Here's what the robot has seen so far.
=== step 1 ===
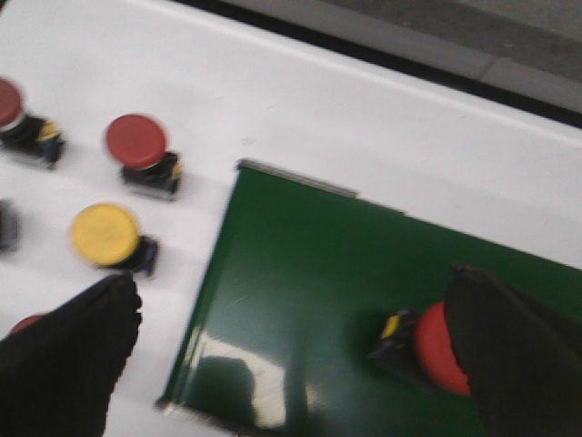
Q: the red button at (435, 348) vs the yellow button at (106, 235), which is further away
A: the yellow button
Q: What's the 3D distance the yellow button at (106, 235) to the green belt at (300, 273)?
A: 113 mm
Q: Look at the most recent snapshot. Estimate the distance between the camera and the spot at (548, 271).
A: 287 mm
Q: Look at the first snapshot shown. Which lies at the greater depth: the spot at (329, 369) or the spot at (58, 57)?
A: the spot at (58, 57)
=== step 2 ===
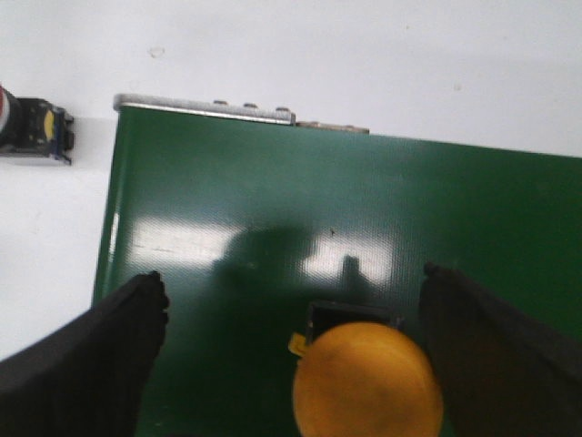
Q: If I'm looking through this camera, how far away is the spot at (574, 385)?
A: 62 mm
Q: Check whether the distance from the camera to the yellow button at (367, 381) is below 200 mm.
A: yep
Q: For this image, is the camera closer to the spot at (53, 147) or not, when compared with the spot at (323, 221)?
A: nope
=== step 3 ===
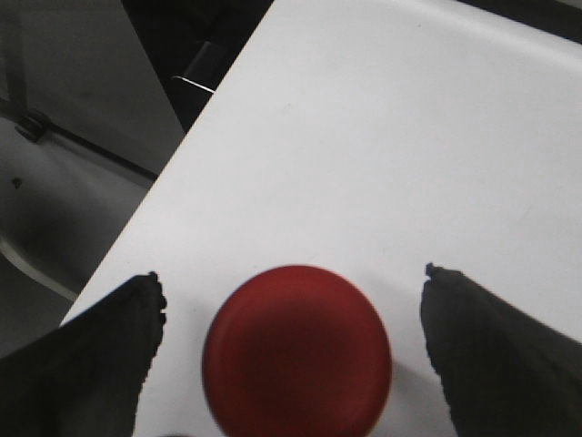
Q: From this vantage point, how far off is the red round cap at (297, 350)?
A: 92 mm
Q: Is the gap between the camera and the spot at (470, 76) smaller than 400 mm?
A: yep
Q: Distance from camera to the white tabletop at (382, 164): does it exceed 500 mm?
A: nope
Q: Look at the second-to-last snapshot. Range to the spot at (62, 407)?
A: 66 mm
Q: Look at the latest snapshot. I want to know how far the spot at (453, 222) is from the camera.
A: 180 mm
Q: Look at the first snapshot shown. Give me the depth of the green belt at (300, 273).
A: 268 mm
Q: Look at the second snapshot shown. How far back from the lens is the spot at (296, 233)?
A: 194 mm
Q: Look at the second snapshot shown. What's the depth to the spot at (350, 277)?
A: 193 mm
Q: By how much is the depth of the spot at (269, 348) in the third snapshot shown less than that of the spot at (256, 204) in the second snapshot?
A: 103 mm
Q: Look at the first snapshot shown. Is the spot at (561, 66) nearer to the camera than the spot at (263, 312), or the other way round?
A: the spot at (263, 312)
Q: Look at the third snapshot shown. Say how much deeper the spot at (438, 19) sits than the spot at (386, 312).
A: 51 mm
